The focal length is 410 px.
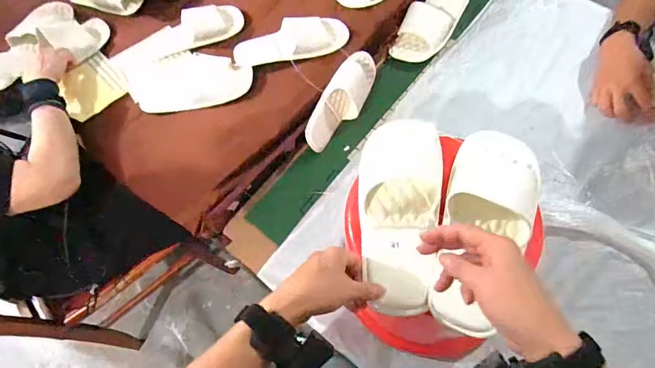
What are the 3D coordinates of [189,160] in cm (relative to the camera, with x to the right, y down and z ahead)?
(-27.3, -4.7, 82.0)

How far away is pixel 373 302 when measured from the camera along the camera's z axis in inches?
19.12

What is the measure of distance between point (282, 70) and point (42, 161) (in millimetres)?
482

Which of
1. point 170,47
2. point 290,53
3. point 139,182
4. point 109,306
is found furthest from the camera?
point 109,306

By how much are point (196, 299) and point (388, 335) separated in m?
1.038

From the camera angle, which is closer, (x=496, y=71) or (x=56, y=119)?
(x=56, y=119)

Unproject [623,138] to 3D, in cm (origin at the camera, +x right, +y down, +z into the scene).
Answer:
(58.8, -9.1, 82.4)

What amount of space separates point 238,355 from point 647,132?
879 mm

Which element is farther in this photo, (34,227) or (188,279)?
(188,279)

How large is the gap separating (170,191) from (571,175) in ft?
2.549

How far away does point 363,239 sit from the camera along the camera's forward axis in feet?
1.717

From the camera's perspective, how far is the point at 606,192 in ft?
2.564

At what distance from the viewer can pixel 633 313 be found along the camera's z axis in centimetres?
70.0

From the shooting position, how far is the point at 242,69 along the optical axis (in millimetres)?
872

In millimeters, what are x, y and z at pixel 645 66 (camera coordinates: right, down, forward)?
(615, -228, 803)

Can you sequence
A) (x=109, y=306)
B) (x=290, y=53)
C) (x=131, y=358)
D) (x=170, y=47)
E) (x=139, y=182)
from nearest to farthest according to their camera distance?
1. (x=139, y=182)
2. (x=290, y=53)
3. (x=170, y=47)
4. (x=109, y=306)
5. (x=131, y=358)

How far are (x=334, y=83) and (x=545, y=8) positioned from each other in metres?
0.588

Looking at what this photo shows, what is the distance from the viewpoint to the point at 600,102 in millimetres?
858

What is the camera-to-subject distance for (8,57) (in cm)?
94.7

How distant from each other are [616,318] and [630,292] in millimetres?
52

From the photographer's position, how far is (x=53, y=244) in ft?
3.532

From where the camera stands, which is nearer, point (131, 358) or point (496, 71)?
point (496, 71)

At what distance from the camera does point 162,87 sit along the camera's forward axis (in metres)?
0.894
